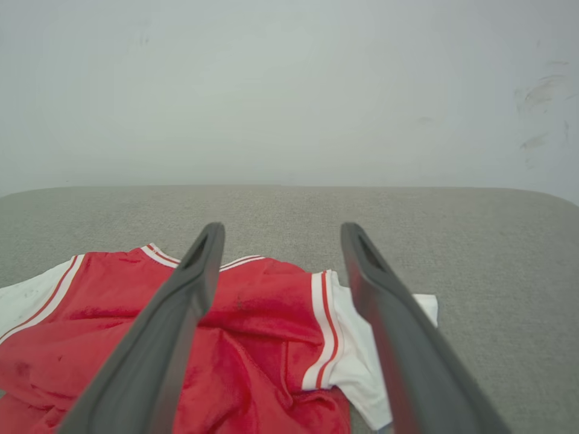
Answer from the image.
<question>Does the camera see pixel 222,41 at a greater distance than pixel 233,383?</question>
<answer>Yes</answer>
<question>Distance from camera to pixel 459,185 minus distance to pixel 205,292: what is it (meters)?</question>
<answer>0.548</answer>
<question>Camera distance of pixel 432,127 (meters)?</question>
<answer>0.579</answer>
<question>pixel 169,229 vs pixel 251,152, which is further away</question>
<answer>pixel 251,152</answer>
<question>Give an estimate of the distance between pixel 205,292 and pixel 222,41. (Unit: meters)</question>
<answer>0.594</answer>
